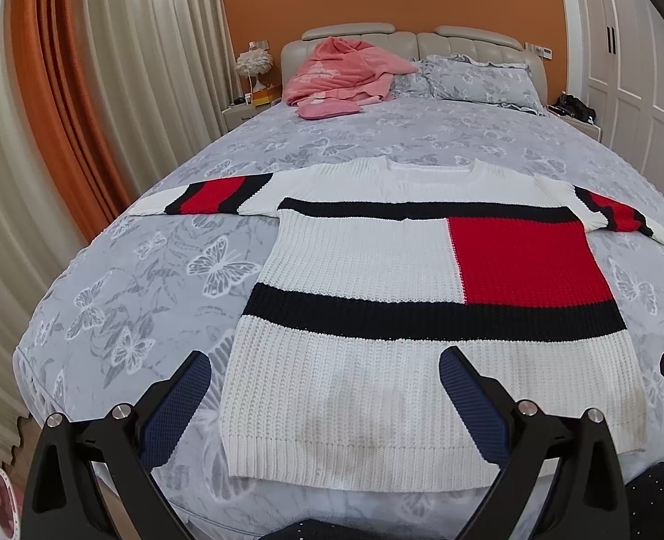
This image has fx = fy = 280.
> What's the camera's distance to the spot at x=308, y=112? In millimetres, please.
roughly 917 millimeters
> Estimate the distance from the camera to the spot at x=165, y=278. In millimetres, please.
roughly 337 millimeters
> I'm wondering how far the spot at x=308, y=112 is from the spot at x=186, y=285. In millimetres, please.
roughly 849 millimeters
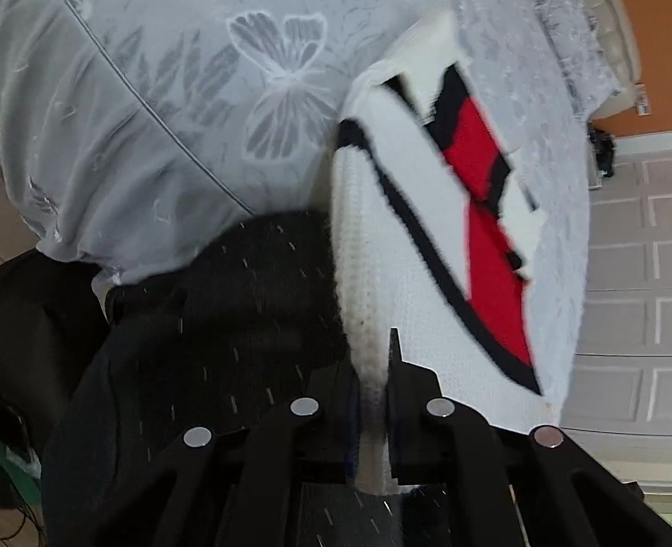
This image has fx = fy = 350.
> What's the camera's distance to the spot at x=658, y=228? In millimetres, please.
roughly 1428 millimeters
> Estimate the distance from the camera to the spot at x=581, y=341. In millimetres, please.
roughly 1487 millimeters
> I'm wondering how far the spot at x=586, y=414 is from the spot at x=124, y=78. In millimetres, please.
roughly 1893 millimeters
